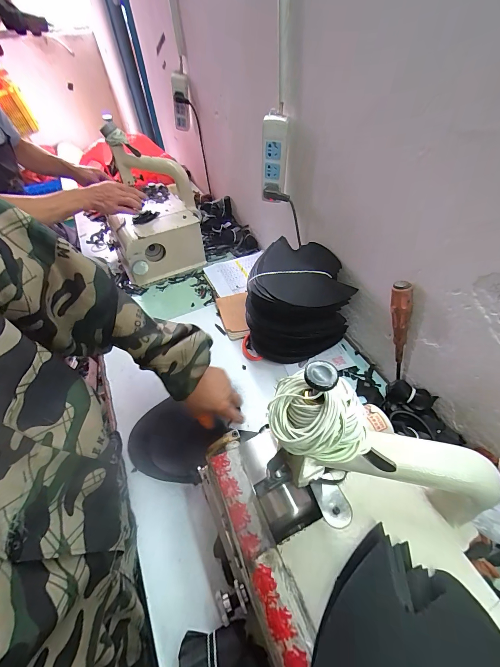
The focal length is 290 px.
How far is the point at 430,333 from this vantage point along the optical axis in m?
0.481

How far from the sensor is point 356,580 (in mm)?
289

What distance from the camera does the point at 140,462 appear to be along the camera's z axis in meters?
0.513

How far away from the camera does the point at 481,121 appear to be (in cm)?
45.7

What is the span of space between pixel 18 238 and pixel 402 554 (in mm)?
505

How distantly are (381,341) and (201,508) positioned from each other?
457mm

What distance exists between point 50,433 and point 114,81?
2778 mm

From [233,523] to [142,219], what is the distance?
2.535 ft

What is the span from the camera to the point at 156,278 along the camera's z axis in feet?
2.779

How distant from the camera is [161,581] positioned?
44.5 cm

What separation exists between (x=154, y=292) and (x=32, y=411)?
2.001ft

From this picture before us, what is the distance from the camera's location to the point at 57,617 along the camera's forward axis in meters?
0.226

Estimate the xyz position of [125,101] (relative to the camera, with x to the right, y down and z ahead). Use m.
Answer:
(-0.928, -1.729, 2.196)

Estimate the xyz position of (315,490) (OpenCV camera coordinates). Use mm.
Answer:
(80, 190, 355)

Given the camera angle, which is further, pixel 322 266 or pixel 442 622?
pixel 322 266

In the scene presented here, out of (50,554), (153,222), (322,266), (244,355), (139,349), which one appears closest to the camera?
(50,554)

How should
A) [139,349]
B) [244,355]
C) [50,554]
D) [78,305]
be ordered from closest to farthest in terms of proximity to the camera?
[50,554]
[78,305]
[139,349]
[244,355]

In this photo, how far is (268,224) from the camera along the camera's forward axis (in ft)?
4.080

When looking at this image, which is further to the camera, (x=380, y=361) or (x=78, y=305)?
(x=380, y=361)

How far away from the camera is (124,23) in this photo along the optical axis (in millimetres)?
1760

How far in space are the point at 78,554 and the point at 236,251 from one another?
33.10 inches

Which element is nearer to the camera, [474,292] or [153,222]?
[474,292]

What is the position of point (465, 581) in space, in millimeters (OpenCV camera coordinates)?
(215, 247, 292)
